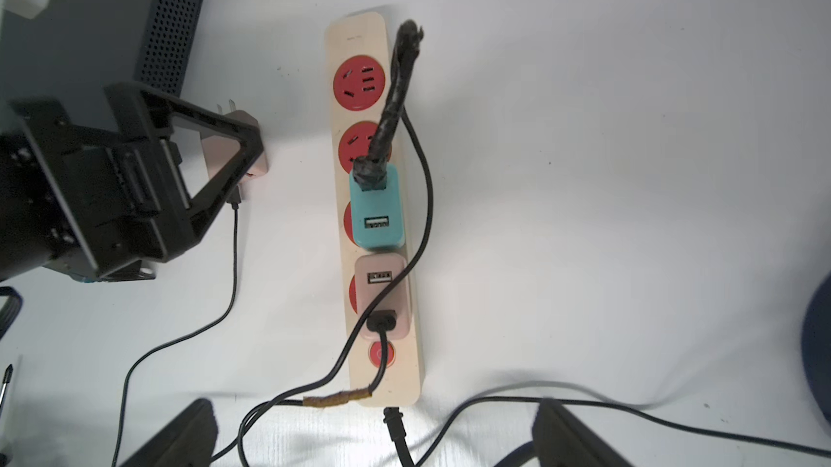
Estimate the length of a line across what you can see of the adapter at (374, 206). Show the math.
Real size: about 2.6 cm
Endpoints: (351, 208), (401, 205)
Apparent size = sqrt((401 - 351)^2 + (208 - 205)^2) = 50 px
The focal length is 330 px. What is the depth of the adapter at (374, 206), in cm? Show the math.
Depth = focal length * real size / apparent size = 330 * 2.6 / 50 = 17.2 cm
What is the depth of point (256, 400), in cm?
25.4
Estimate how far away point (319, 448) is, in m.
0.241
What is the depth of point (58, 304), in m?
0.303
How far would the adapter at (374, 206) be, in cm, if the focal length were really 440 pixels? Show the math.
Depth = focal length * real size / apparent size = 440 * 2.6 / 50 = 22.9 cm
